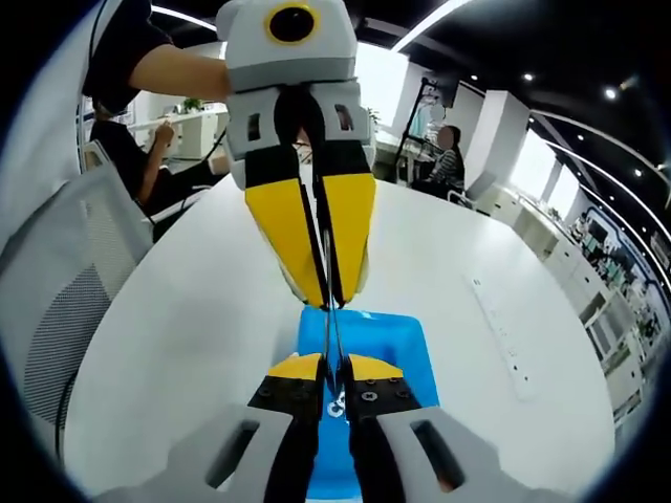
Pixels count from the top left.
Q: does the camera sit more than 42 millimeters from point (352, 290)
Return a boolean.
A: True
Q: does the camera sit more than 700 millimeters from point (446, 262)
Return a boolean.
A: False
Q: does the camera sit more than 360 millimeters from point (395, 324)
Return a boolean.
A: False
Q: does the camera sit more than 170 millimeters from point (310, 299)
Return a boolean.
A: False
Q: does the camera sit more than 50 millimeters from point (282, 194)
Return a boolean.
A: True
